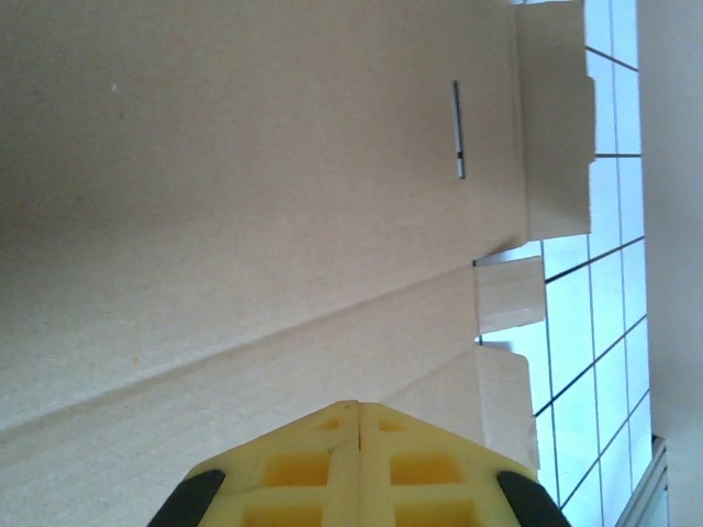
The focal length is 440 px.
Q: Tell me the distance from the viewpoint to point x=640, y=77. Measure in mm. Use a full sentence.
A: Measured from the camera, point x=640, y=77 is 536 mm away.
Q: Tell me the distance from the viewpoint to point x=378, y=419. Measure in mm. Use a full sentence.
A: Measured from the camera, point x=378, y=419 is 81 mm away.
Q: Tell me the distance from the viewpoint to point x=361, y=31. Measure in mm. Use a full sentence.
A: Measured from the camera, point x=361, y=31 is 207 mm away.
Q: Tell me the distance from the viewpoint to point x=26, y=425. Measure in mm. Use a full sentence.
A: Measured from the camera, point x=26, y=425 is 121 mm away.
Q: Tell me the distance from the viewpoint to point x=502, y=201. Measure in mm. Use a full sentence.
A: Measured from the camera, point x=502, y=201 is 299 mm away.
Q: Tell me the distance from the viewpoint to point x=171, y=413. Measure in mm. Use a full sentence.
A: Measured from the camera, point x=171, y=413 is 148 mm away.
